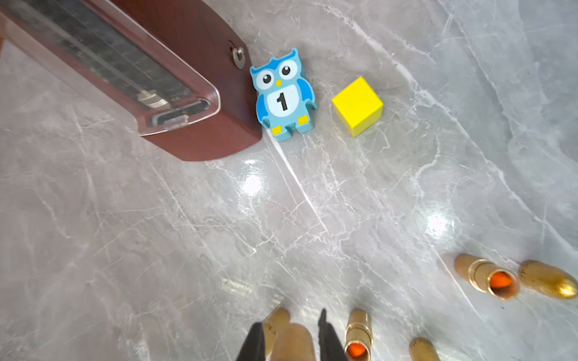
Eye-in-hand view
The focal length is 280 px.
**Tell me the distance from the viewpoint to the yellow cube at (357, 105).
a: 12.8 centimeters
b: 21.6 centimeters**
b: 21.6 centimeters

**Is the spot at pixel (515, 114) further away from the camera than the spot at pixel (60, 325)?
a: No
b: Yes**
a: No

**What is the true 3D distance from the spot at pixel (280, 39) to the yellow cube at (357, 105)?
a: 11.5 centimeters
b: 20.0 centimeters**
a: 11.5 centimeters

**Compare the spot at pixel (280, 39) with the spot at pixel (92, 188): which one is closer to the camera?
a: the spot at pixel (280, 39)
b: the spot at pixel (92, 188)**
a: the spot at pixel (280, 39)

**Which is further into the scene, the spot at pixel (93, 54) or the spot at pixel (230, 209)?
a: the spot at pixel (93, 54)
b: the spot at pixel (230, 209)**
b: the spot at pixel (230, 209)

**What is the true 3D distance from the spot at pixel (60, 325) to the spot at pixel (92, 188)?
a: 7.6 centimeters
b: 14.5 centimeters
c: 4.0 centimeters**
b: 14.5 centimeters

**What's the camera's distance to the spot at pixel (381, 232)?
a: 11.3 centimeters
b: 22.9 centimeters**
b: 22.9 centimeters

